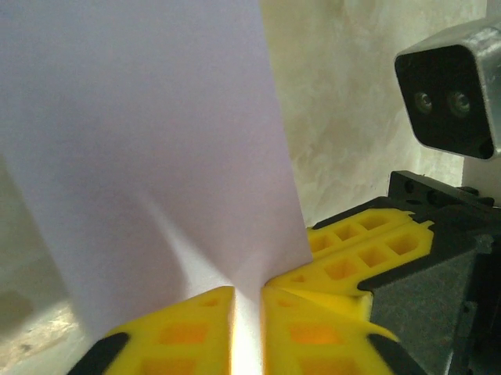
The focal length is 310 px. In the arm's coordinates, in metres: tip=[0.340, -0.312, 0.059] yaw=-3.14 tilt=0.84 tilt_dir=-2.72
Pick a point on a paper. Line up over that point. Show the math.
Paper: pixel (145, 148)
Spot straight below the gripper: (205, 281)
Gap right in the picture ≈ -0.017 m
Gap up in the picture ≈ 0.046 m
Picture right, in the arm's axes = (cos(yaw), sin(yaw)) = (cos(-3.14), sin(-3.14)) = (-1.000, -0.002)
Picture up, in the arm's axes = (-sin(yaw), cos(yaw)) = (0.002, -1.000)
Move = gap right * picture right + gap up * picture up = -0.017 * (-1.000, -0.002) + 0.046 * (0.002, -1.000) = (0.017, -0.046) m
New position = tip + move = (0.340, -0.312) + (0.017, -0.046) = (0.357, -0.358) m
Distance to move = sqrt(0.017^2 + (-0.046)^2) = 0.049 m
Lined up before moving (within 0.02 m)? 0.049 >= 0.02, so no
